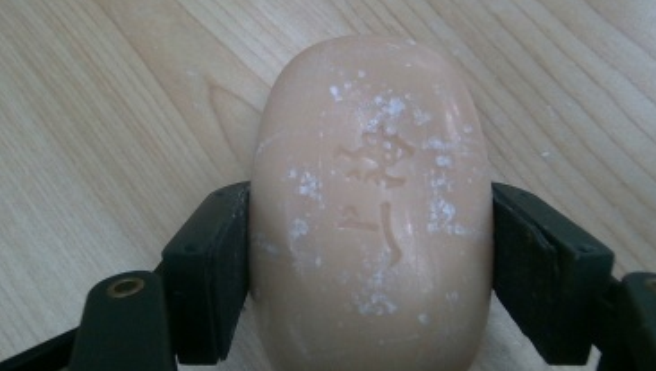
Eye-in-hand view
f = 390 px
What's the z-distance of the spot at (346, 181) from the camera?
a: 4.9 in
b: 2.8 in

b: 2.8 in

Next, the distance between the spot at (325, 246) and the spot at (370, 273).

0.4 in

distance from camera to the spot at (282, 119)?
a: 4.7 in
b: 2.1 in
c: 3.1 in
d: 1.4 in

c: 3.1 in

